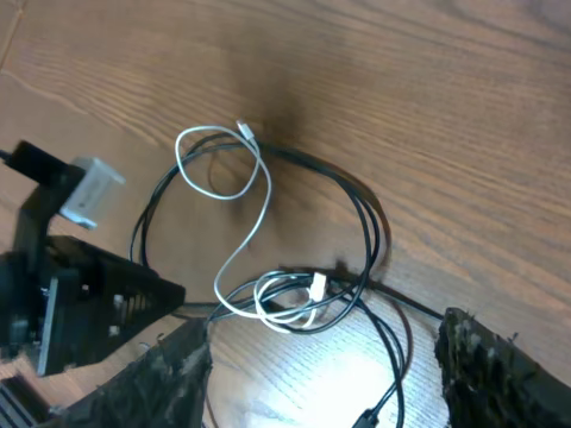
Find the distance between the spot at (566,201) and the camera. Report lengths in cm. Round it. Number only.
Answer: 28
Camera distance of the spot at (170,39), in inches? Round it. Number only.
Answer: 21
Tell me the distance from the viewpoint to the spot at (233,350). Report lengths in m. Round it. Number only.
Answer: 0.41
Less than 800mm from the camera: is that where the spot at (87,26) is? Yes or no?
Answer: yes
